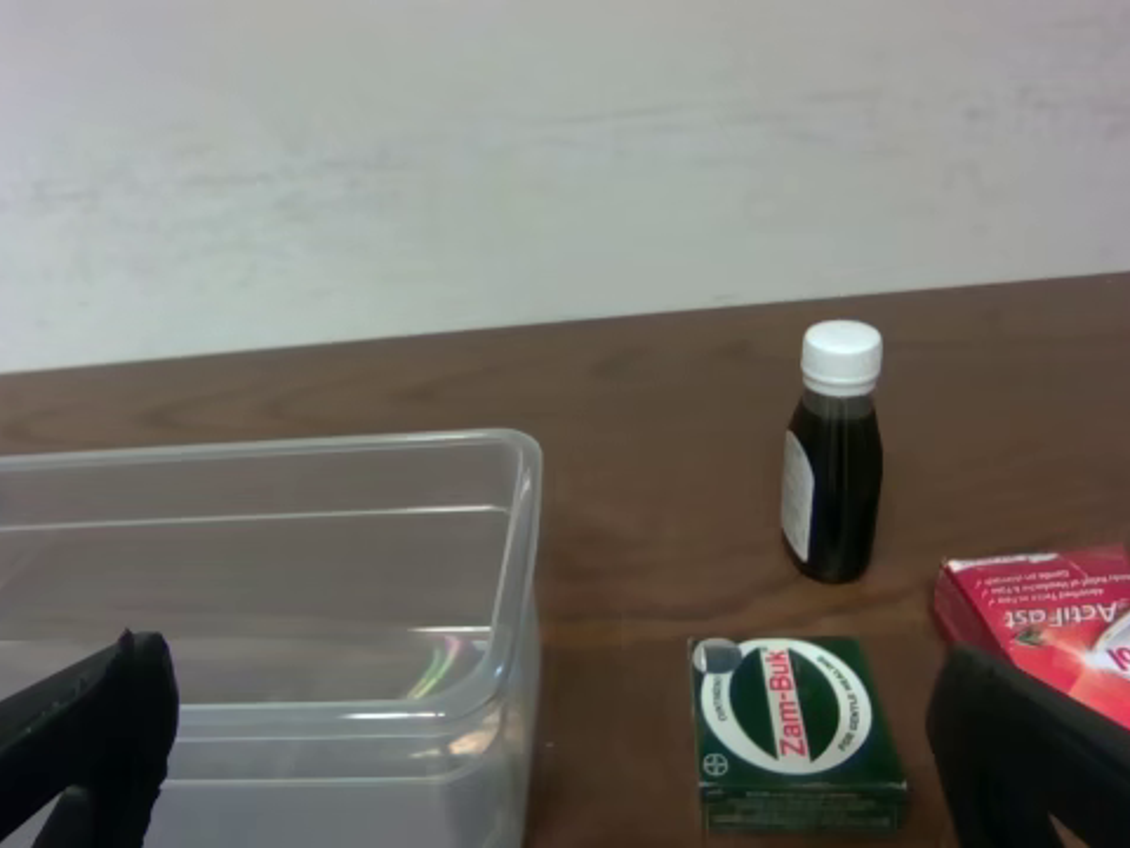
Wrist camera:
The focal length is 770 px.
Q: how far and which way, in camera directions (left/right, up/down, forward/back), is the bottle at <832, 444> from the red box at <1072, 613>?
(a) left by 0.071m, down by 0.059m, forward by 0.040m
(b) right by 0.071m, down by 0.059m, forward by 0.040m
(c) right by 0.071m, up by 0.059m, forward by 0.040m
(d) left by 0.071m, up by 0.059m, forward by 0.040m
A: (d) left by 0.071m, up by 0.059m, forward by 0.040m
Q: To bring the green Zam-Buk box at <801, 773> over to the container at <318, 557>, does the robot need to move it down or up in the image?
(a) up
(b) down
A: (a) up
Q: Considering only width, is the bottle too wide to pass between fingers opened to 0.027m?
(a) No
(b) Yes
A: (b) Yes
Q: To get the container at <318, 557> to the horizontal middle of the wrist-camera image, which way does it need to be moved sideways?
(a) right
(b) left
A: (a) right
